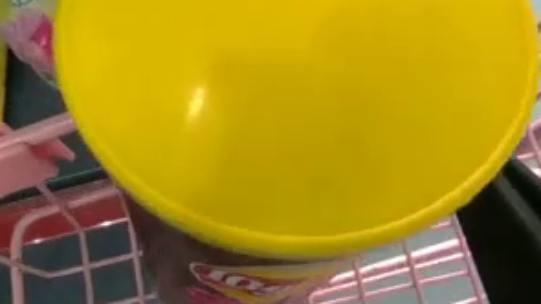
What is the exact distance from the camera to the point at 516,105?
8.5 cm

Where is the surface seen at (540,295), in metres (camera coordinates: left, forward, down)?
(-0.038, 0.095, 0.021)

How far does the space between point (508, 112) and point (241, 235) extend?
3.8 centimetres

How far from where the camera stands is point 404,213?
79 mm

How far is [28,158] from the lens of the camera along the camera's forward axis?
17.9 cm

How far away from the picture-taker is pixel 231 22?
0.086 m

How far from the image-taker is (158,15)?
0.280ft

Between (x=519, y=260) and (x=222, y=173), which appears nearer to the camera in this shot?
(x=222, y=173)

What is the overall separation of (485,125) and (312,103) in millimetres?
22

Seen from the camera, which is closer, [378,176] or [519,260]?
[378,176]

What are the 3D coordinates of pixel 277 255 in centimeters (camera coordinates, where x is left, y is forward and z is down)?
(-0.1, 7.9, 1.4)

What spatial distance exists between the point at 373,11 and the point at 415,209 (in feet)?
0.093

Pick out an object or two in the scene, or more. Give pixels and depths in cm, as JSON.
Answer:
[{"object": "yellow lid", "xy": [292, 39], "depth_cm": 8.6}]

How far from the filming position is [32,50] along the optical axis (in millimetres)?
351

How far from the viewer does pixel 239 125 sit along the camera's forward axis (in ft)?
0.265

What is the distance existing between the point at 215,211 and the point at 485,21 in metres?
0.045

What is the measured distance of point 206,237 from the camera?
0.254 ft
